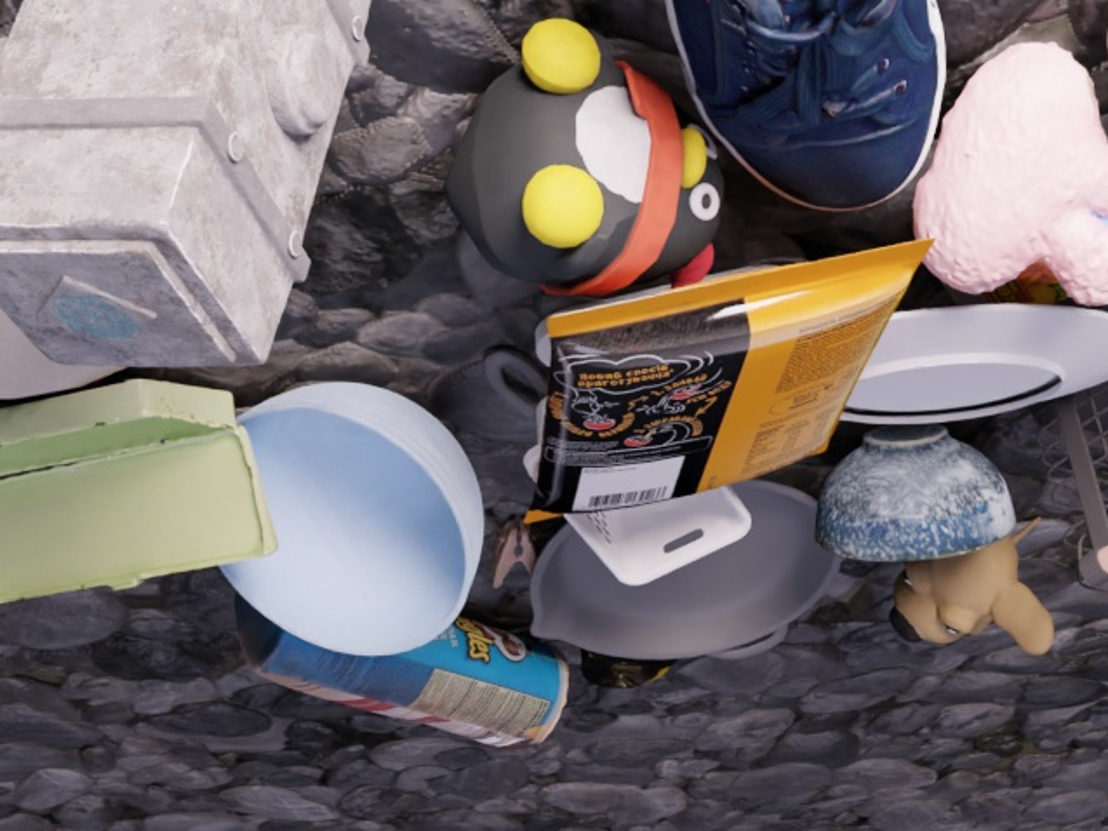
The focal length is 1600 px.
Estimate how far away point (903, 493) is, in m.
0.873
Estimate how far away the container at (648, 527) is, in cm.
84.5
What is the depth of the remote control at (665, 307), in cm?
79.4
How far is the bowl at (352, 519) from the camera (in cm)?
82.3
